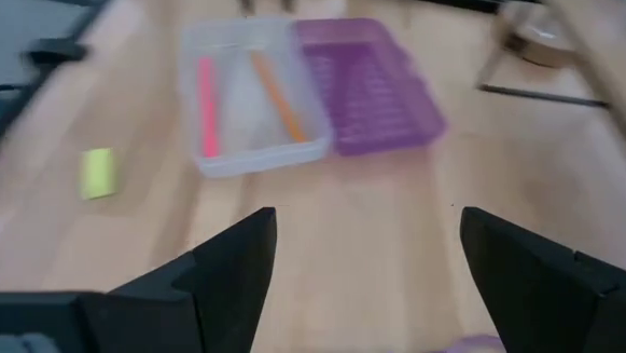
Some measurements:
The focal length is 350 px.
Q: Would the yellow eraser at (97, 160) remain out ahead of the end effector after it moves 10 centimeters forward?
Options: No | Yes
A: Yes
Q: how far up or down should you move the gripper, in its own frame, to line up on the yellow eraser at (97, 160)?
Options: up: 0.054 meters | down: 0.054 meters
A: down: 0.054 meters
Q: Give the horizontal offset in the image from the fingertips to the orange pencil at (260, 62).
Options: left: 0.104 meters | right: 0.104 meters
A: left: 0.104 meters
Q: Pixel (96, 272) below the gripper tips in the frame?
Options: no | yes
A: yes
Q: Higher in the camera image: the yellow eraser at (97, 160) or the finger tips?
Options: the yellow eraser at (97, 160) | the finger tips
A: the yellow eraser at (97, 160)
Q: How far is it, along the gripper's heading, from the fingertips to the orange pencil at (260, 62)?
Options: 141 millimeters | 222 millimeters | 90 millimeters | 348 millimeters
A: 348 millimeters
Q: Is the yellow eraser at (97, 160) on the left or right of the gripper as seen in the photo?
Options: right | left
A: left
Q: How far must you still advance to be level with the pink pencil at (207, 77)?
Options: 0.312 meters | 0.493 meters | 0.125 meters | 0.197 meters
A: 0.312 meters
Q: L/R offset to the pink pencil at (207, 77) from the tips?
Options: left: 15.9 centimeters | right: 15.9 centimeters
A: left: 15.9 centimeters
